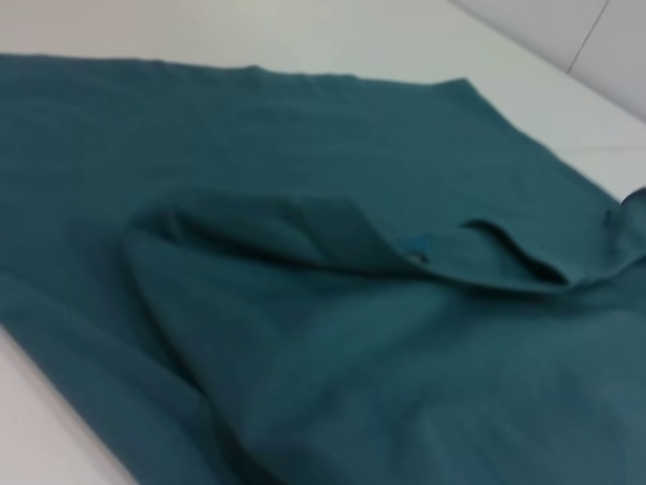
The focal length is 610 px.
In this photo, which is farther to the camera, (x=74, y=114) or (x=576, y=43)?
(x=576, y=43)

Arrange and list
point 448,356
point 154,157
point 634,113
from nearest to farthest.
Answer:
point 448,356 < point 154,157 < point 634,113

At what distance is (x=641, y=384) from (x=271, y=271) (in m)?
0.219

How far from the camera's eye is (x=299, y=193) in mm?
400

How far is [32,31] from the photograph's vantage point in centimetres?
47.4

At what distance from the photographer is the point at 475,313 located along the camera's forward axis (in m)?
0.355

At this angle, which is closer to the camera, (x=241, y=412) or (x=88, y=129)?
(x=241, y=412)

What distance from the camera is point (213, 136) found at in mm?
425

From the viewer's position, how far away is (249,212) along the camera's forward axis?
0.348 meters

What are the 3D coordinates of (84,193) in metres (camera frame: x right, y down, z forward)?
(-0.124, -0.028, 0.330)

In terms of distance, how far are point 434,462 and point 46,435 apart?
15.0 cm

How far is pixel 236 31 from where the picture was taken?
620mm

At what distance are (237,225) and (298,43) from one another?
14.62 inches

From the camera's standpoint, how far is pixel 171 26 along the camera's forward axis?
1.883 ft

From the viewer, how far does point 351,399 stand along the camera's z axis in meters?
0.269

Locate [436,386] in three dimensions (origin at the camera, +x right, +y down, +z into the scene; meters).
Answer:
(0.057, 0.067, 0.294)

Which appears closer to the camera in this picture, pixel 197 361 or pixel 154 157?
pixel 197 361

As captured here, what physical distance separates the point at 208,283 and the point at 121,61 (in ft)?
0.839

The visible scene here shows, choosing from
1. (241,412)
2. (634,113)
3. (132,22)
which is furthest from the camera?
(634,113)

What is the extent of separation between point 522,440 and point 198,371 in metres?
0.152

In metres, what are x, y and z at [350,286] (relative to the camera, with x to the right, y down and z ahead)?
(0.019, 0.022, 0.337)

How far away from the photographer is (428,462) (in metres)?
0.255

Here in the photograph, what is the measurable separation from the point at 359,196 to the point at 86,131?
0.591 feet
